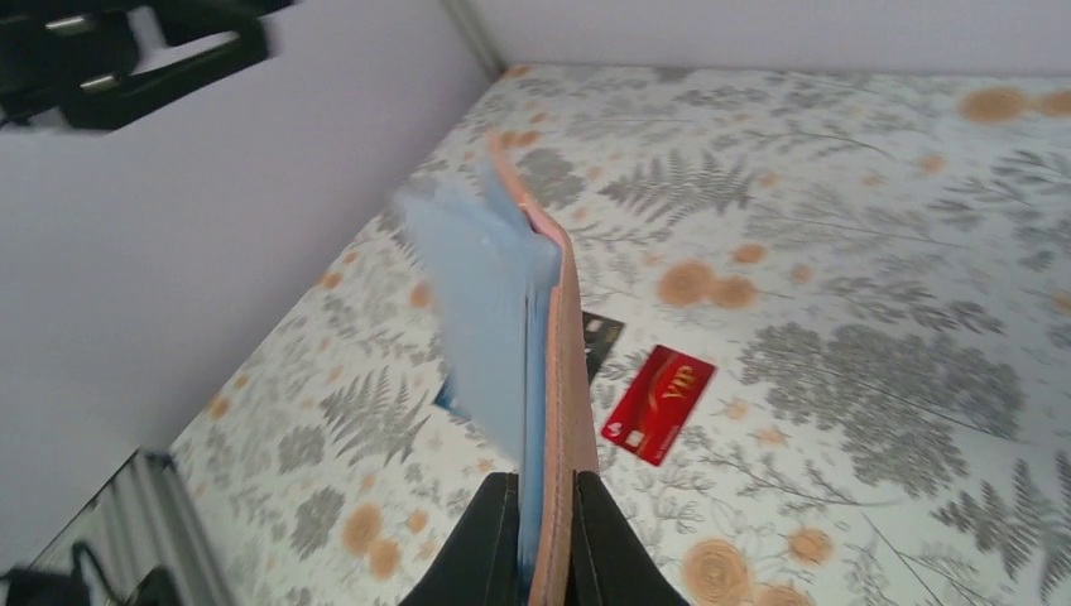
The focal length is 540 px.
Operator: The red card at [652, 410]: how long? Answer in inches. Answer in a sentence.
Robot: It's about 3.3 inches long.
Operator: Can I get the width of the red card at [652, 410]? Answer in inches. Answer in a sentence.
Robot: I'd put it at 1.9 inches.
